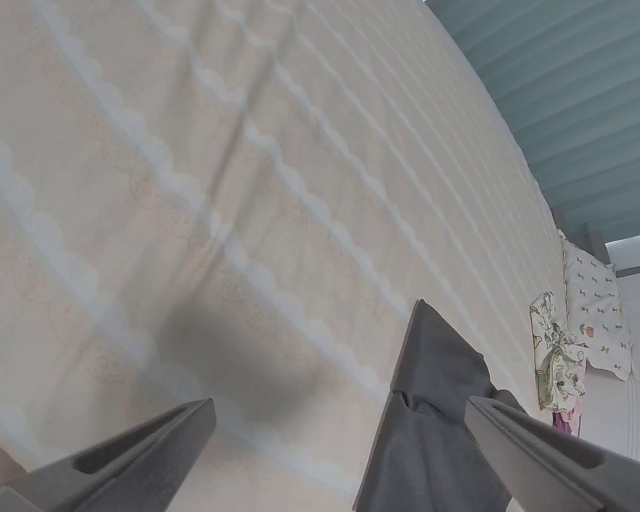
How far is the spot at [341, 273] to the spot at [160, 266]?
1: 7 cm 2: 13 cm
2: 13 cm
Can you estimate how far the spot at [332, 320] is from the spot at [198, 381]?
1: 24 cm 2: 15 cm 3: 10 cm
3: 10 cm
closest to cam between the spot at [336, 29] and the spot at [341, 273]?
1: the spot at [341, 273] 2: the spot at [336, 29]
1: the spot at [341, 273]
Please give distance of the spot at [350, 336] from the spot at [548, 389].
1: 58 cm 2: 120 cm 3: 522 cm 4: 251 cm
1: 58 cm
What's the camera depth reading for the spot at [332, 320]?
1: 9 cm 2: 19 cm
2: 19 cm
